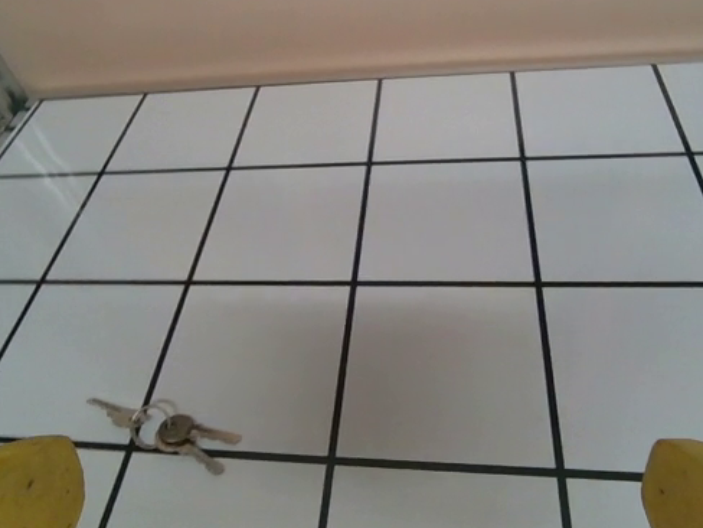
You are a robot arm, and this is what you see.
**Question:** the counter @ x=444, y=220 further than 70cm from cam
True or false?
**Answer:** False.

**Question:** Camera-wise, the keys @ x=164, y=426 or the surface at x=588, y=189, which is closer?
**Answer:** keys @ x=164, y=426

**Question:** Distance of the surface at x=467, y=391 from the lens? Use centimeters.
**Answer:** 27.0

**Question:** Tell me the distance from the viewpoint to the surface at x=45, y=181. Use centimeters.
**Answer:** 42.2

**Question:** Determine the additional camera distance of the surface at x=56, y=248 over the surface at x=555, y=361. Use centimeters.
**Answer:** 10.0

